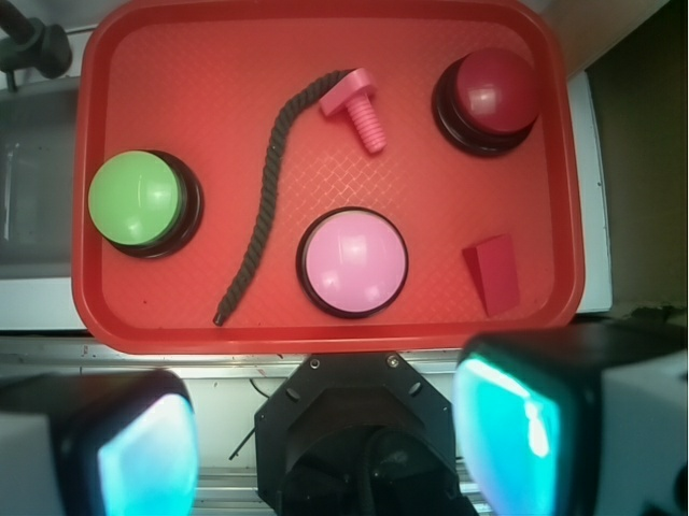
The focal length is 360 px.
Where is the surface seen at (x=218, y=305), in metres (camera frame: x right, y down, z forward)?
(-0.088, 0.035, 0.286)

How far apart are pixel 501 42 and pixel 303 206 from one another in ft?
0.752

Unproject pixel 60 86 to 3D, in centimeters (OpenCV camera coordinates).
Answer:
(-24.4, -16.2, 30.1)

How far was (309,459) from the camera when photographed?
0.203 m

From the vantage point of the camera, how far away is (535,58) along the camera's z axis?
29.3cm

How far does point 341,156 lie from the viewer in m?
0.291

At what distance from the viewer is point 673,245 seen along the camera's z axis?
23.5 centimetres

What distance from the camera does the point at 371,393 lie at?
10.26 inches

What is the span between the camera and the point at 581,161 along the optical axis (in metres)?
0.301

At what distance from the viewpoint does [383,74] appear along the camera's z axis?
295 millimetres

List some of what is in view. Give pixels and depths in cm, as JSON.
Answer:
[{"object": "bolt", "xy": [359, 110], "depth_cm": 27.0}]

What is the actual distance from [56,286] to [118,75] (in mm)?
191

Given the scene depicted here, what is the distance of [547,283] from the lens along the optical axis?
0.957 ft

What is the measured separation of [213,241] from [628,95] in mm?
359

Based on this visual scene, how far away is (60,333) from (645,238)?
1.618 ft
